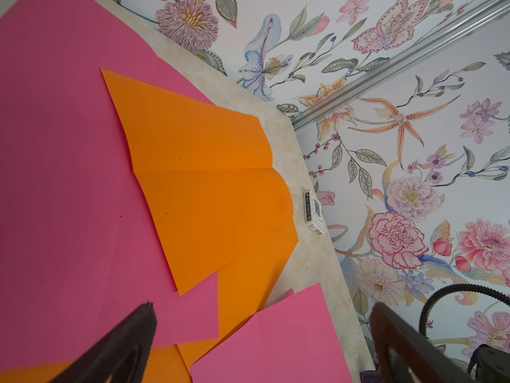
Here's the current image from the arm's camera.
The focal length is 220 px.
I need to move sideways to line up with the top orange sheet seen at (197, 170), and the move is 8.1 cm left.
